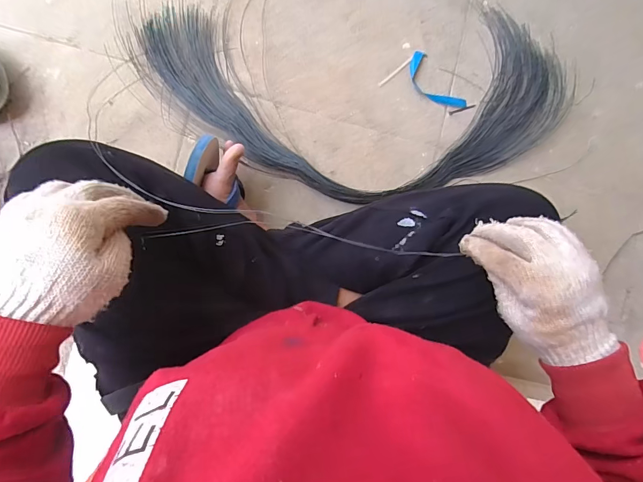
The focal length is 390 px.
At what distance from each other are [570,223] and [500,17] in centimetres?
36.1

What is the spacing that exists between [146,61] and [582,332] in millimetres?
641

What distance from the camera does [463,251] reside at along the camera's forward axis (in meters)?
0.344

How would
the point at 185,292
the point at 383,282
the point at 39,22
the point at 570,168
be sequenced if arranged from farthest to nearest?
the point at 570,168, the point at 39,22, the point at 383,282, the point at 185,292

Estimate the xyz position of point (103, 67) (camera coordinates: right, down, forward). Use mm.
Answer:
(-316, -251, 588)

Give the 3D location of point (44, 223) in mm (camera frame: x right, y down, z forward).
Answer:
(-183, -11, 265)

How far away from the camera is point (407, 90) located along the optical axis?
25.24 inches

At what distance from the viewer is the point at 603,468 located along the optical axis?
0.904ft

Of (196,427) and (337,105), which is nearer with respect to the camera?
(196,427)

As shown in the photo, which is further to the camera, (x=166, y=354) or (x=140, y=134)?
(x=140, y=134)

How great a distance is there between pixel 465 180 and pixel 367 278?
27.9 cm

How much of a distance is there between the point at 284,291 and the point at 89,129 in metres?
0.390

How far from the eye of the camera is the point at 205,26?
610mm

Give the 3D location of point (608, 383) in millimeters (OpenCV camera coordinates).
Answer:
(216, 107, 284)

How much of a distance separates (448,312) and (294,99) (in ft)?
1.313

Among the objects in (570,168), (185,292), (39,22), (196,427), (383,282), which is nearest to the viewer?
(196,427)

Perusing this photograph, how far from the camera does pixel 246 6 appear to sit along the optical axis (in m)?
0.621

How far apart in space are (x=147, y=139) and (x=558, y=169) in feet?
2.183

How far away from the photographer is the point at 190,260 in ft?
1.385

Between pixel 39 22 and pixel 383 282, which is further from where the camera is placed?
pixel 39 22

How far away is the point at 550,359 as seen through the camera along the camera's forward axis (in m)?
0.309

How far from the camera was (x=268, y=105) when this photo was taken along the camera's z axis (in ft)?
2.027

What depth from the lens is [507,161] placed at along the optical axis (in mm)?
645
